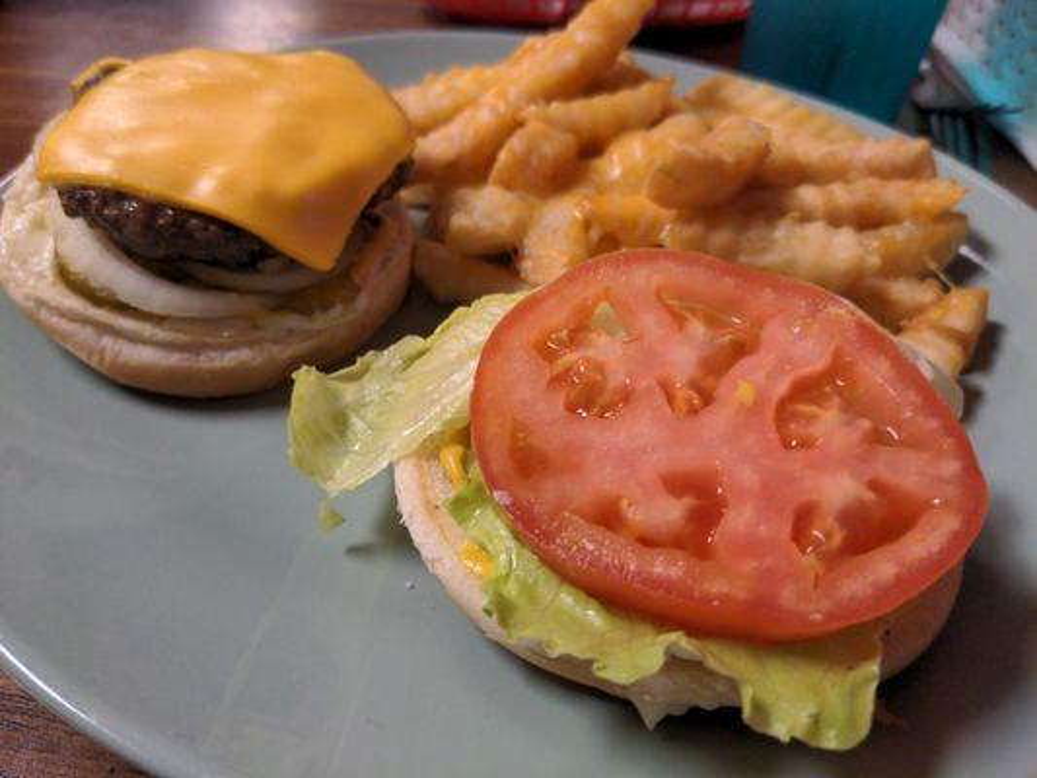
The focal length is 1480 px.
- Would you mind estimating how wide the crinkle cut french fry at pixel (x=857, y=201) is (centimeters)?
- I'd say 1.2 cm.
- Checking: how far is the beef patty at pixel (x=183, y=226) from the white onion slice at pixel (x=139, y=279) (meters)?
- approx 0.020 m
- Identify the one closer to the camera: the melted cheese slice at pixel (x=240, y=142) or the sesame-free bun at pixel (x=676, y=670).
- The nearer one is the sesame-free bun.
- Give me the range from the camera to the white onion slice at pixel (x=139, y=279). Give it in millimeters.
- 364 mm or so.
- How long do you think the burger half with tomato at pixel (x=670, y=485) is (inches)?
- close to 5.4 in
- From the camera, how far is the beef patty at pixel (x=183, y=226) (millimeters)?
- Estimated at 354 mm.
